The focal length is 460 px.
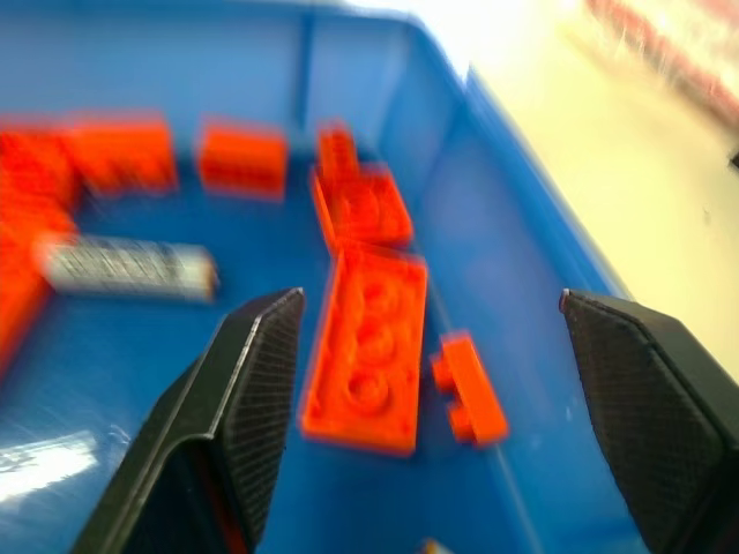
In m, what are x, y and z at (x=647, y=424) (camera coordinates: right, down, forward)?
(0.043, 0.023, 0.069)

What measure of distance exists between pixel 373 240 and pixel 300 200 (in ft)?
0.13

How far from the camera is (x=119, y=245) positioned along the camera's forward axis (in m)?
0.16

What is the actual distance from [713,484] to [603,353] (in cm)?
2.8

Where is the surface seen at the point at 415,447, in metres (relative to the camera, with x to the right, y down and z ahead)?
(0.016, 0.054, 0.144)

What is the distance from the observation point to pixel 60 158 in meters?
0.16

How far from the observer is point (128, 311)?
15.4 centimetres

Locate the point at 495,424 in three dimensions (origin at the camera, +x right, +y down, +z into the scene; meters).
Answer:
(0.040, 0.044, 0.136)

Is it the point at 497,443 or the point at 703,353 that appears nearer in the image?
the point at 703,353

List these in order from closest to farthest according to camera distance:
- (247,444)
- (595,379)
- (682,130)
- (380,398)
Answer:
1. (247,444)
2. (595,379)
3. (380,398)
4. (682,130)

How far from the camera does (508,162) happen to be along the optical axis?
0.490ft

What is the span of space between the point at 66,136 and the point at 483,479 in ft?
0.61

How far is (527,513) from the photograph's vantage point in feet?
0.46

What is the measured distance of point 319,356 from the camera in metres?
0.14

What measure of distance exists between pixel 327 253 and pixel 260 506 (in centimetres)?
12.3

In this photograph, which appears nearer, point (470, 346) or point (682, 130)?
point (470, 346)

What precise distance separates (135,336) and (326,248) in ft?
0.25

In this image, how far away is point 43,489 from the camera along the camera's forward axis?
4.75 inches

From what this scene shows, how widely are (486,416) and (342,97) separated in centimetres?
14.7

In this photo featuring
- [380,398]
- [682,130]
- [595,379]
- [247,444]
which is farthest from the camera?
[682,130]

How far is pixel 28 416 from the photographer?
0.13m

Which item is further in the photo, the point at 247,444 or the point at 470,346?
the point at 470,346

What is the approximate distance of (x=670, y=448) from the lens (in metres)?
0.06
